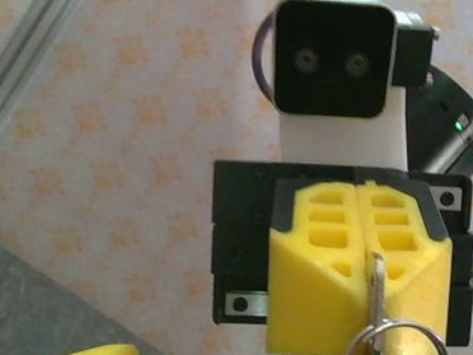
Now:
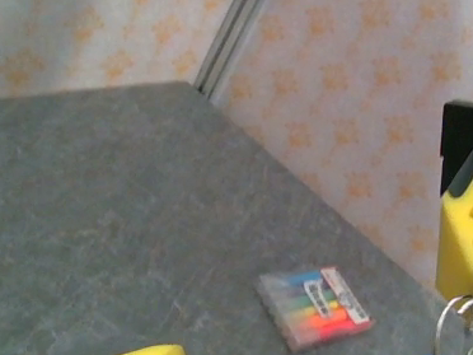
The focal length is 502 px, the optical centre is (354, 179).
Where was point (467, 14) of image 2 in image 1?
[244, 113]
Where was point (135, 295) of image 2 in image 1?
out of view
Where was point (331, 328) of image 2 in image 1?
out of view
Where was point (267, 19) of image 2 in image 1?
[24, 114]
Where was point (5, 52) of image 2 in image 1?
out of view
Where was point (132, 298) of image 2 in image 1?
out of view
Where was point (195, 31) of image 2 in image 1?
out of view
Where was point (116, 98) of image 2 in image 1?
out of view
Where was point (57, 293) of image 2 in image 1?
out of view
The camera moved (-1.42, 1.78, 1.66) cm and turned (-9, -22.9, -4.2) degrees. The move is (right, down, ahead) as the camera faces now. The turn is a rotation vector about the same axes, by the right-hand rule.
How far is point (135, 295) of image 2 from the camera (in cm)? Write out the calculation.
In image 1: out of view, so can't triangulate
Depth by eye: about 48.8 cm
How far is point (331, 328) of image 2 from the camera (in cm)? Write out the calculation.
In image 1: out of view, so can't triangulate
Depth by eye: about 58.0 cm
